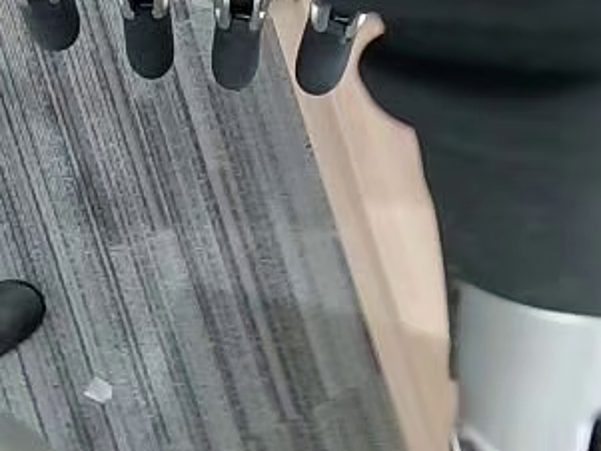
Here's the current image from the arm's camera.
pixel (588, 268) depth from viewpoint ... 72 millimeters
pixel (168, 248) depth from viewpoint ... 663 millimeters
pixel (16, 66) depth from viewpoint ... 587 millimeters
